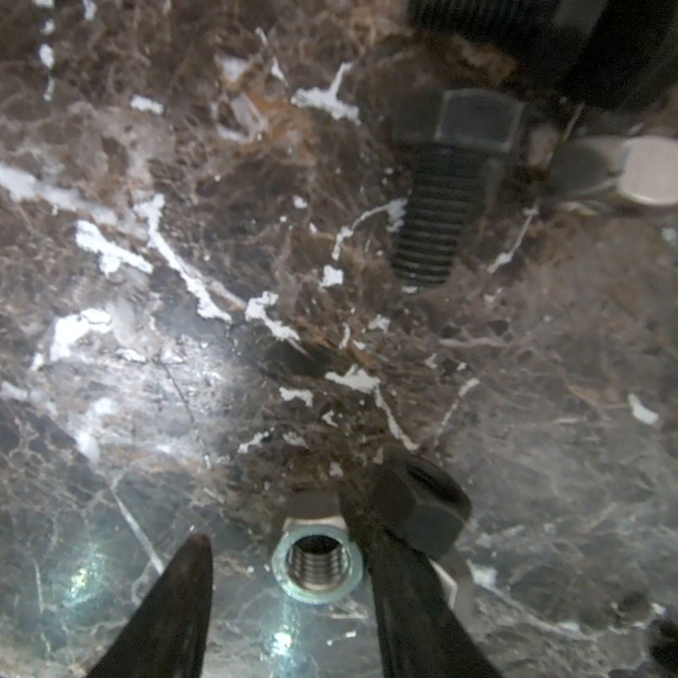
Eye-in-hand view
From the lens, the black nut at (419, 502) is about 9 cm away.
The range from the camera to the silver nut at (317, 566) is 11 cm.
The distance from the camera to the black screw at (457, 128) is 7 cm.
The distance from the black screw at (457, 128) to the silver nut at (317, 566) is 10 cm.
